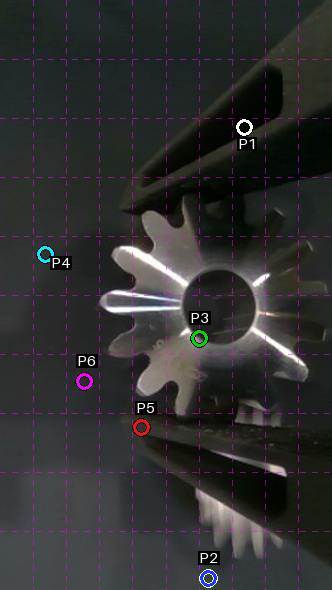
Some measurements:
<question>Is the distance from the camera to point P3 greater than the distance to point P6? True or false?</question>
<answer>false</answer>
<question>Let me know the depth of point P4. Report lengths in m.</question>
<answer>about 0.170 metres</answer>
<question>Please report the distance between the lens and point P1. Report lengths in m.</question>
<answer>about 0.093 metres</answer>
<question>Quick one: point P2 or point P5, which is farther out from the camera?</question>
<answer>point P2</answer>
